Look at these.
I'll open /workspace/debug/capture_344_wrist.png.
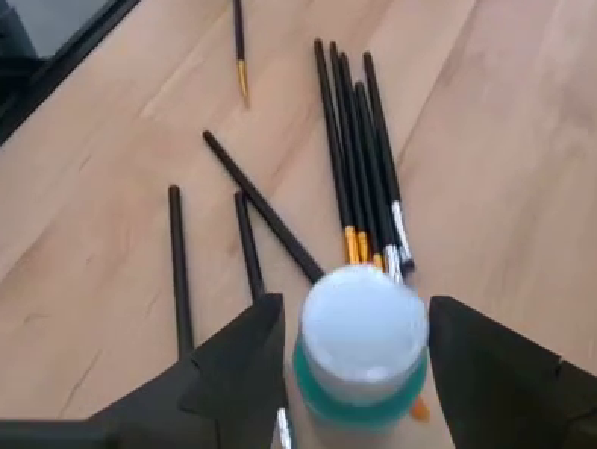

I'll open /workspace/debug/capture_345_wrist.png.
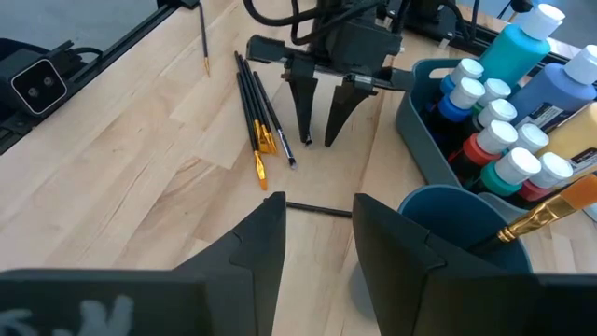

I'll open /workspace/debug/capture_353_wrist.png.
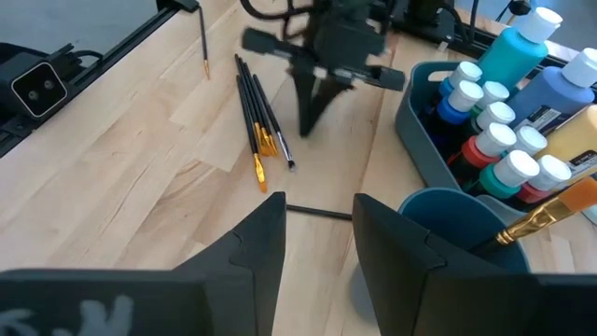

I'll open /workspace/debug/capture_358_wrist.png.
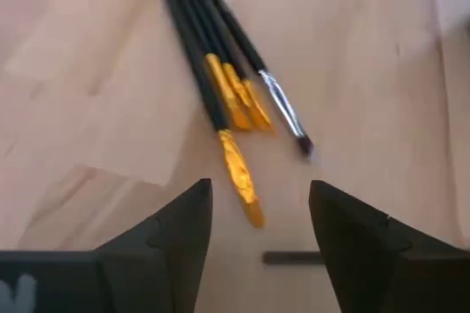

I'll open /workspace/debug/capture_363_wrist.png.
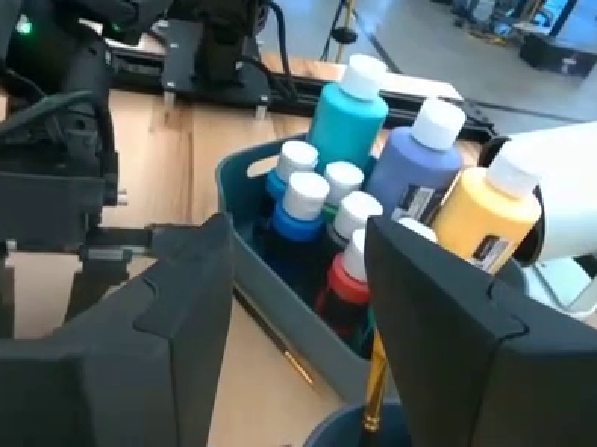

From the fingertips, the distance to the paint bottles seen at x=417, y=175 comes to 8 inches.
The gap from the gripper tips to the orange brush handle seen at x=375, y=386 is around 3 inches.
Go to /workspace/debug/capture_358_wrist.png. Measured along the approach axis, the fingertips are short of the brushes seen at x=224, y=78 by 2 inches.
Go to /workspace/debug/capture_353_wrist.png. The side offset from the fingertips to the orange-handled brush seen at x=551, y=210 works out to 5 inches right.
